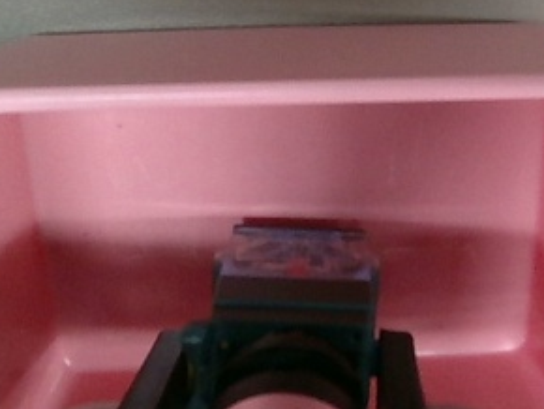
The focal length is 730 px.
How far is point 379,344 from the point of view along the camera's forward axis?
152 mm

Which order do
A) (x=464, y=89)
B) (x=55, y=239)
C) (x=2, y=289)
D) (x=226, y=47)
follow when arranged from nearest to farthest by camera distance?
1. (x=464, y=89)
2. (x=226, y=47)
3. (x=2, y=289)
4. (x=55, y=239)

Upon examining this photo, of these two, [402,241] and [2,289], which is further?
[402,241]

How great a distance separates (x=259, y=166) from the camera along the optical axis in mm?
181

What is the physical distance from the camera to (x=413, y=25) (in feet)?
0.54

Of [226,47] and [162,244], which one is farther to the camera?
[162,244]

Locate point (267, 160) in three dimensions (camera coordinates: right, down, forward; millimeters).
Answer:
(-1, -11, 180)

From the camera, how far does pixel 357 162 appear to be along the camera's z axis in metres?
0.18

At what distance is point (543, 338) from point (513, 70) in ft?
0.36

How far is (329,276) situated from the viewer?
0.17 meters

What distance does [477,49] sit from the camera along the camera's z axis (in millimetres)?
130

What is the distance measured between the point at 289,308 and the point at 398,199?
46mm

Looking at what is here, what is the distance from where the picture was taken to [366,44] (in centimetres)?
13.9

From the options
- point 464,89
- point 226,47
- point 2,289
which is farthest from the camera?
point 2,289

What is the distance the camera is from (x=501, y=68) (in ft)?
0.36

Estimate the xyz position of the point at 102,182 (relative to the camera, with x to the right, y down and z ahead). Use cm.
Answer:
(-4.1, -0.6, 18.3)

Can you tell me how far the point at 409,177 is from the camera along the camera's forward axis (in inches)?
7.17

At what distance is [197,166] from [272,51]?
0.05 metres

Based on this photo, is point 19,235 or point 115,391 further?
point 115,391

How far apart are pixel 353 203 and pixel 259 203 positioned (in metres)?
0.02

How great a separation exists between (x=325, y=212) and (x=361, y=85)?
3.29 inches

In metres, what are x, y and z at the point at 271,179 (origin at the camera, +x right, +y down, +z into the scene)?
(0.000, -0.007, 0.183)

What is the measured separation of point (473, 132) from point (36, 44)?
10.3 centimetres
